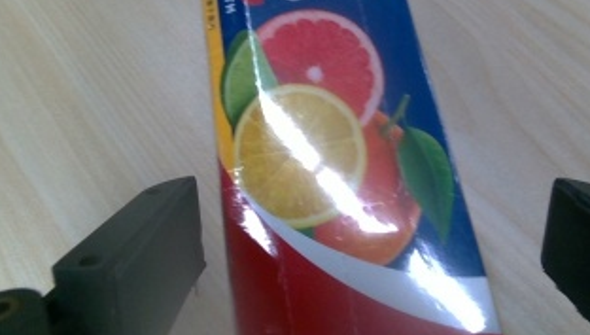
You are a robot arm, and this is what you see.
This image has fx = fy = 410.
Distance from camera to the box at (x=341, y=178): does it exceed 10 cm? Format: JSON
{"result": false}
Distance from camera to the spot at (x=72, y=123): does it exceed 30 cm? Format: JSON
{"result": false}
Distance from camera to the spot at (x=286, y=146): does it exceed 4 cm? Format: JSON
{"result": true}
Distance from camera to the spot at (x=165, y=299): does it exceed 4 cm? Format: JSON
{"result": true}
Distance from camera to the spot at (x=409, y=224): does it exceed 3 cm? Format: JSON
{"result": true}
Distance from camera to the spot at (x=555, y=305): does it exceed 5.1 cm? Format: JSON
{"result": true}
